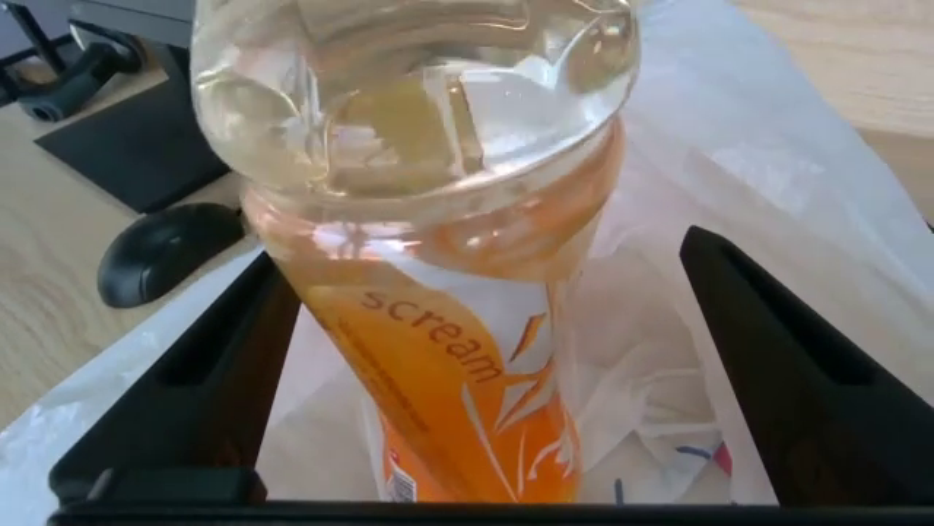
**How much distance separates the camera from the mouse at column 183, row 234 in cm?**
28 centimetres

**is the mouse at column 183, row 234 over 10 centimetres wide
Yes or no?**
no

